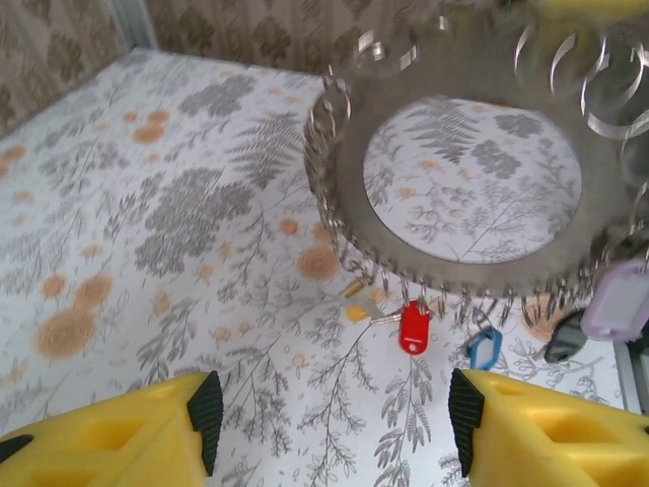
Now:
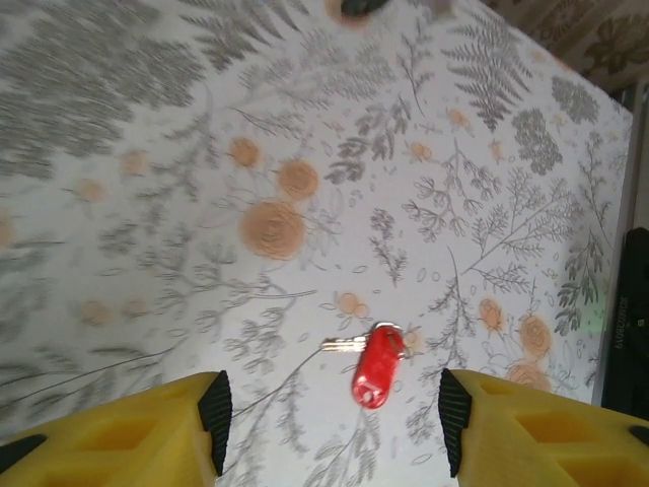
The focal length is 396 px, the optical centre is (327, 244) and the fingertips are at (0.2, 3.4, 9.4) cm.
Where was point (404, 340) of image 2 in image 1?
[429, 307]
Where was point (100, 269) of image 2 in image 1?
[221, 310]
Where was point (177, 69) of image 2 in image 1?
[238, 196]
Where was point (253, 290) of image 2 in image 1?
[315, 300]
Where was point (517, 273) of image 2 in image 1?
[508, 245]
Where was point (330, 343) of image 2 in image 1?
[375, 320]
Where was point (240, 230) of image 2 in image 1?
[298, 269]
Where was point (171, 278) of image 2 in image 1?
[263, 305]
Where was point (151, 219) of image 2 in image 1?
[243, 277]
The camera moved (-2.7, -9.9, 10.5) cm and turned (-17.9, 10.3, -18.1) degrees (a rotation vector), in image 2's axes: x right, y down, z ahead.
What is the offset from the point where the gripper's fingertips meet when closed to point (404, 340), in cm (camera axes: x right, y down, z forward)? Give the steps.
Same point in image 1: (429, 307)
Lens distortion: small
With the camera's turn undone = (429, 307) rotated by (17.9, -10.3, 18.1) degrees = (351, 201)
Parallax in y = 201 - 340 = -139 px
Pixels from centre = 201 - 244 = -43 px
Depth = (focal length × move down - pixels from centre × move ahead) / parallax = (396 × (-9.9) - (-43) × 10.5) / (-139) = (-3920.4 - (-451.5)) / (-139) = -3468.9 / (-139) = 25.0 cm
Right of the camera = (x - centre x) × depth / focal length = (404 - 327) × 25.0 / 396 = 4.9 cm
Down from the camera = (y - centre y) × depth / focal length = (340 - 244) × 25.0 / 396 = 6.1 cm
Offset = (right, down, depth) - fingertips = (4.9, 6.1, 25.0) - (0.2, 3.4, 9.4) = (4.7, 2.7, 15.6) cm
Between the fingers? no
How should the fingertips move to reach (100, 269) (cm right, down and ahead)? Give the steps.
Same point in image 1: (221, 310)
Lens distortion: small
With the camera's turn undone = (221, 310) rotated by (17.9, -10.3, 18.1) degrees = (142, 136)
Parallax in y = 136 - 269 = -133 px
Pixels from centre = 136 - 244 = -108 px
Depth = (focal length × move down - pixels from centre × move ahead) / parallax = (396 × (-9.9) - (-108) × 10.5) / (-133) = (-3920.4 - (-1134)) / (-133) = -2786.4 / (-133) = 21.0 cm
Right of the camera ≈ -12.2 cm
Down from the camera ≈ 1.4 cm
Offset = (right, down, depth) - fingertips = (-12.2, 1.4, 21.0) - (0.2, 3.4, 9.4) = (-12.4, -2.0, 11.6) cm
Between the fingers? no
